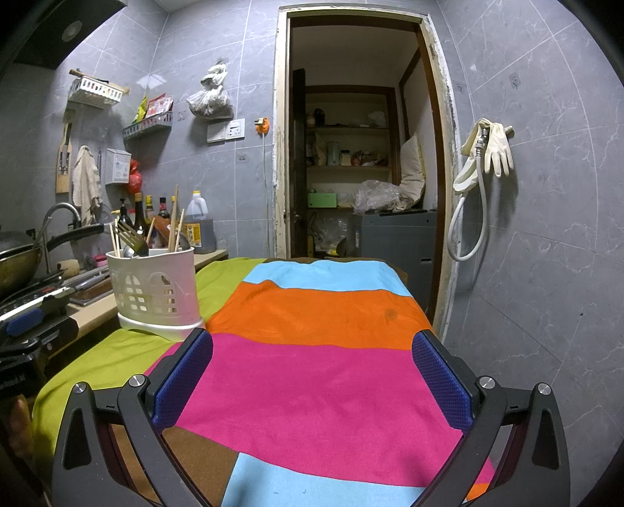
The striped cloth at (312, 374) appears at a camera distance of 0.237 meters.
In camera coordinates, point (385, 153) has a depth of 2.003 meters.
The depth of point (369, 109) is 1.912 meters.
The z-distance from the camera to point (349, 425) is 0.165 meters.
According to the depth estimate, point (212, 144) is 0.870 meters from the camera.
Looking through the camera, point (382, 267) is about 0.587 meters away.
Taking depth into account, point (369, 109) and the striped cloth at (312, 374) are 2.363 meters apart.
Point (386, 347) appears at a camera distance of 0.281 meters.
